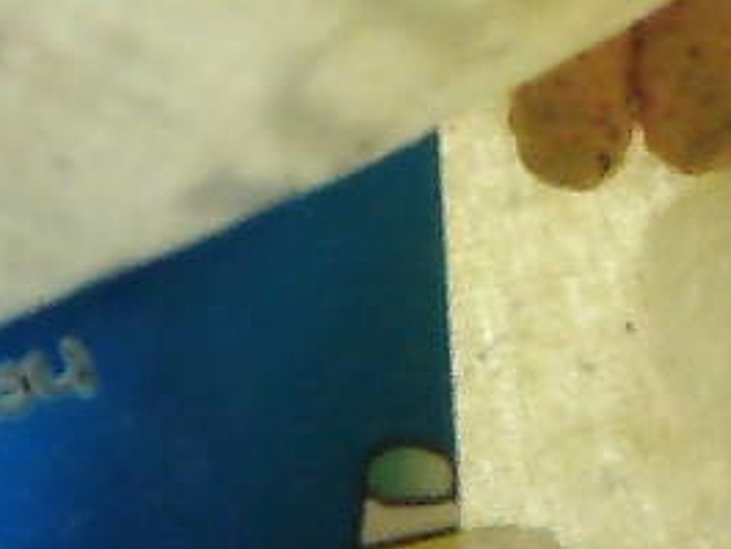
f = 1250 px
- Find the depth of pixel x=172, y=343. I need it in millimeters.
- 125 millimeters.
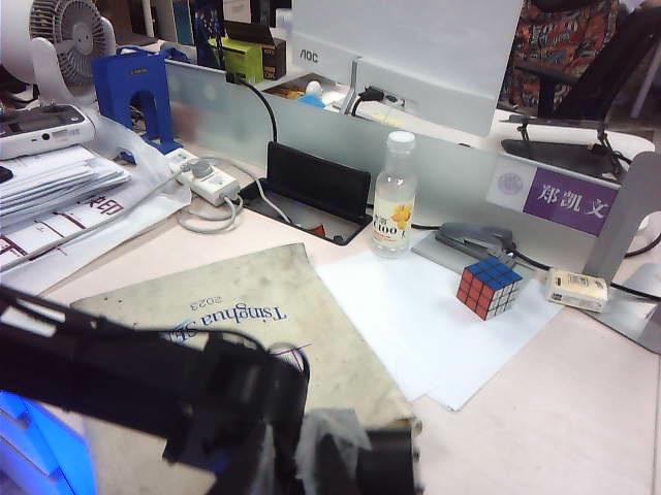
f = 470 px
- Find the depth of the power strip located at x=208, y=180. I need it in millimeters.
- 878 millimeters.
